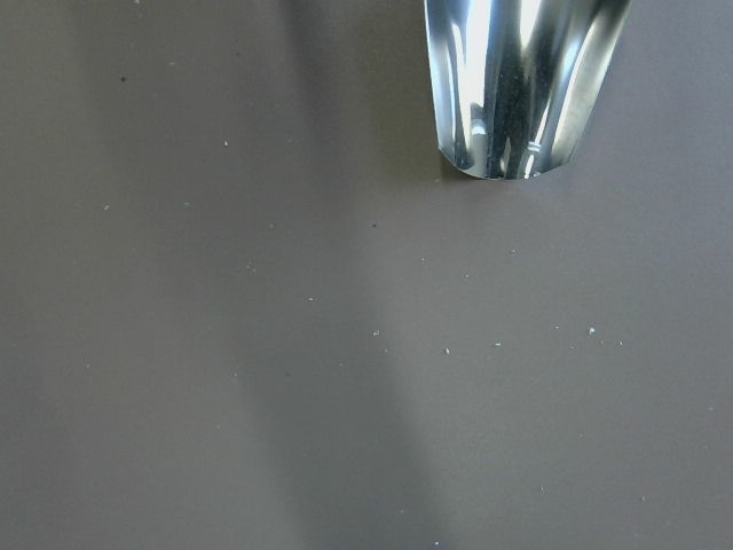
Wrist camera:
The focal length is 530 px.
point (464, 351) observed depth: 12.1 in
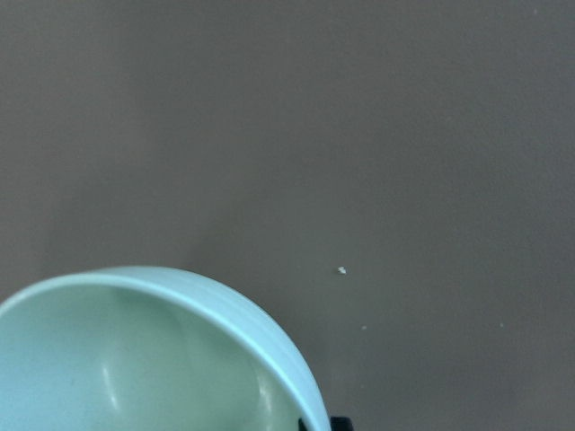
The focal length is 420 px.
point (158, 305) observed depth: 6.9 in
